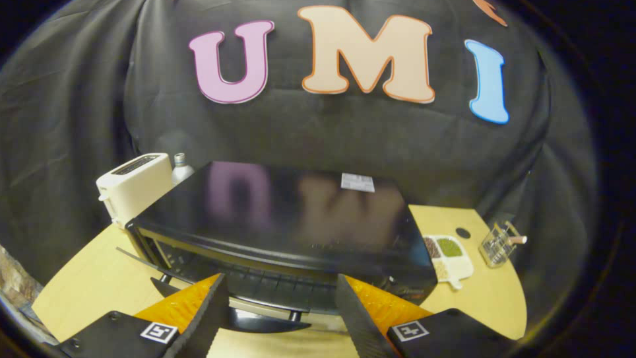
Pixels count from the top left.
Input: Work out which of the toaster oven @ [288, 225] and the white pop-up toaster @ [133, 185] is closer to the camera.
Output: toaster oven
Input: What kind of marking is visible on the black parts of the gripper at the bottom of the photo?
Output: Square black-and-white fiducial markers
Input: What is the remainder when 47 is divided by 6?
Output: 5
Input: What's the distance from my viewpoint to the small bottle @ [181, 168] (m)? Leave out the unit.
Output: 0.402
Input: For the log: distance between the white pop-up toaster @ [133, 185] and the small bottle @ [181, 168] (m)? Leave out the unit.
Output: 0.142
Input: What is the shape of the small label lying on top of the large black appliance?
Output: Rectangular
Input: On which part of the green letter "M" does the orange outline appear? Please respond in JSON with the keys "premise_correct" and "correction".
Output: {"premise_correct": false, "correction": "The letter \"M\" is not green; it is a pale peach or tan colour with an orange-brown outline around its edge."}
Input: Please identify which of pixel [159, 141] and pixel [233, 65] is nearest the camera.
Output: pixel [233, 65]
